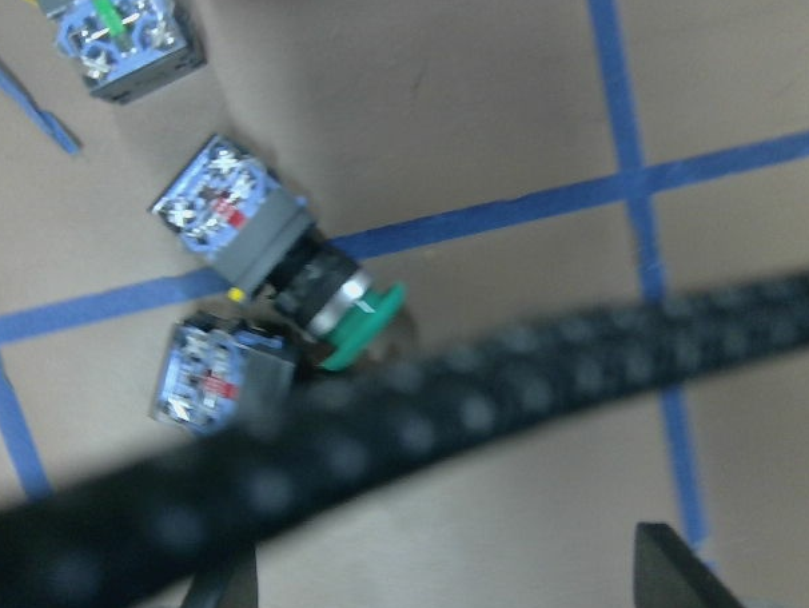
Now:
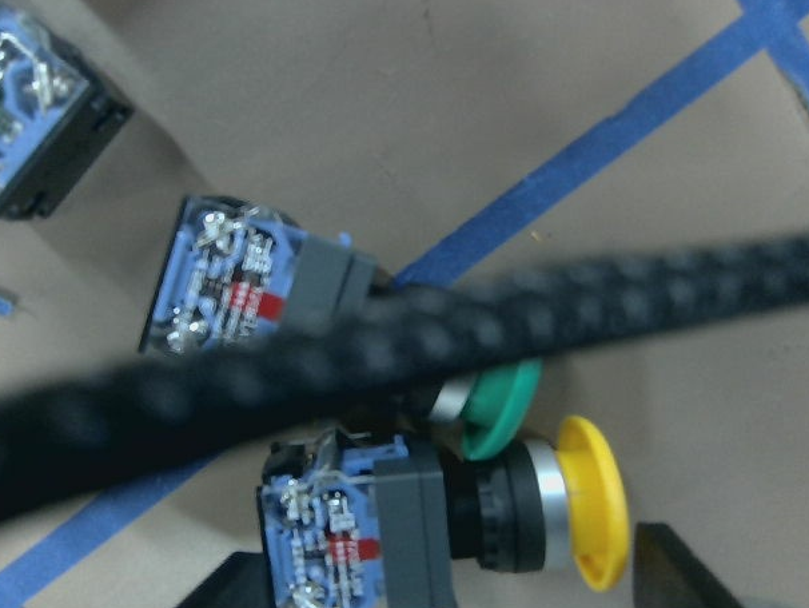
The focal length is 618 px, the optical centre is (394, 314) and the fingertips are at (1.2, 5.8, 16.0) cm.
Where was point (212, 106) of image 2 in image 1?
[257, 80]
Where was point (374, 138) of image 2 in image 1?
[350, 146]
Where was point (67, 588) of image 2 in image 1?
[32, 346]
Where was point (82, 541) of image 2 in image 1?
[54, 320]
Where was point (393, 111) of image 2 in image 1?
[369, 135]
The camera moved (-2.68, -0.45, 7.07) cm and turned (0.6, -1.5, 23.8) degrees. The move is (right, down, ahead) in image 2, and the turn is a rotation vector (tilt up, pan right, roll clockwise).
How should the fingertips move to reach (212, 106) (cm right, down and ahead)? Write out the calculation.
In image 1: (257, 80)
Lens distortion: small
Without the rotation = (257, 80) rotated by (-0.6, 1.5, -23.8) degrees = (193, 160)
Parallax in y = 160 - 106 = 54 px
Pixels from centre = 160 - 314 = -154 px
Depth = (focal length * move down - pixels from centre * move ahead) / parallax = (618 * (-0.45) - (-154) * 7.07) / 54 = (-278.1 - (-1088.78)) / 54 = 810.68 / 54 = 15.0 cm
Right of the camera = (x - centre x) * depth / focal length = (212 - 394) * 15.0 / 618 = -4.4 cm
Down from the camera = (y - centre y) * depth / focal length = (106 - 314) * 15.0 / 618 = -5.0 cm
From the fingertips = (right, down, depth) - fingertips = (-4.4, -5.0, 15.0) - (1.2, 5.8, 16.0) = (-5.6, -10.8, -1.0) cm
Would the fingertips close on that exact spot? no
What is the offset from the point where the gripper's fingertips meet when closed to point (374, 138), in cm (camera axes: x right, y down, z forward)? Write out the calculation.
In image 1: (350, 146)
Lens distortion: small
Without the rotation = (350, 146) rotated by (-0.6, 1.5, -23.8) degrees = (304, 182)
Parallax in x = 304 - 374 = -70 px
Pixels from centre = 304 - 394 = -90 px
Depth = (focal length * move right - pixels from centre * move ahead) / parallax = (618 * (-2.68) - (-90) * 7.07) / (-70) = (-1656.24 - (-636.3)) / (-70) = -1019.94 / (-70) = 14.6 cm
Right of the camera = (x - centre x) * depth / focal length = (374 - 394) * 14.6 / 618 = -0.5 cm
Down from the camera = (y - centre y) * depth / focal length = (138 - 314) * 14.6 / 618 = -4.2 cm
From the fingertips = (right, down, depth) - fingertips = (-0.5, -4.2, 14.6) - (1.2, 5.8, 16.0) = (-1.7, -10.0, -1.4) cm
Would the fingertips close on that exact spot? no
